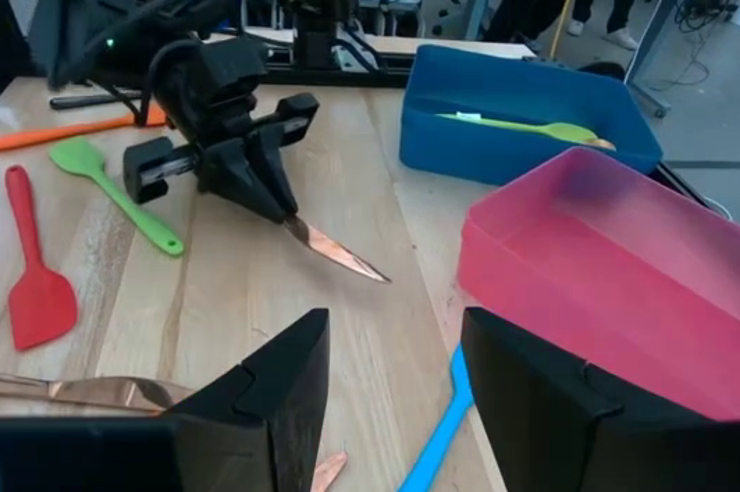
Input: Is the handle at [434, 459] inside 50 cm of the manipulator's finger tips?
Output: Yes
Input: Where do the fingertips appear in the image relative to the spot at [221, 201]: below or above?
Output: Below
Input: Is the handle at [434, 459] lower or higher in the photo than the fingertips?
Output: Lower
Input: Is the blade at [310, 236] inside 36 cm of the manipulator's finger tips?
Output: Yes
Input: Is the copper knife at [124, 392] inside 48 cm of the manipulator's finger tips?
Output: Yes
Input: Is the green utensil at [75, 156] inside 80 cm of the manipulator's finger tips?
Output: Yes
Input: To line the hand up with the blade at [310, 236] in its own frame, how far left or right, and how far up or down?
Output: Left by 4.3 cm and down by 6.2 cm
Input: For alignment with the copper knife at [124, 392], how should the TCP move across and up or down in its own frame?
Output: Left by 15.1 cm and down by 12.4 cm
